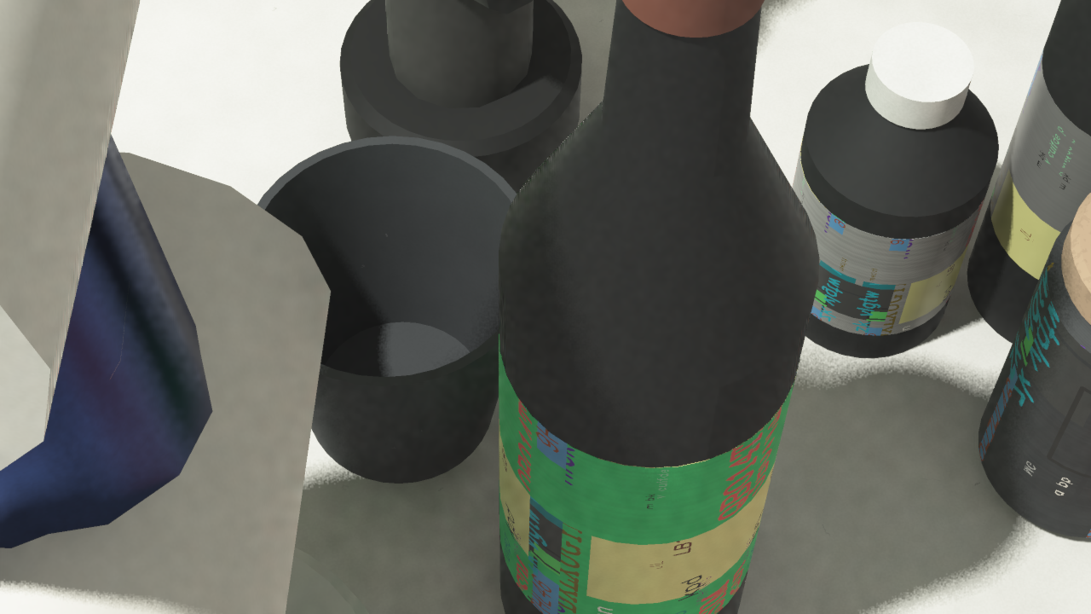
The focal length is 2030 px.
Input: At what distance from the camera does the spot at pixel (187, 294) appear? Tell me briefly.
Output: Close to 16.7 in.
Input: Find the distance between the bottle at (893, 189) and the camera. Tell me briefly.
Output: Estimated at 23.9 in.
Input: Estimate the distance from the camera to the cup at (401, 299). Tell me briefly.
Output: 26.5 in.
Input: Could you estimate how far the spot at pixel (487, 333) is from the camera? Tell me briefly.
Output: 25.9 in or so.
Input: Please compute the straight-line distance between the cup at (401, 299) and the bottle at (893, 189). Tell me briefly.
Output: About 6.6 in.
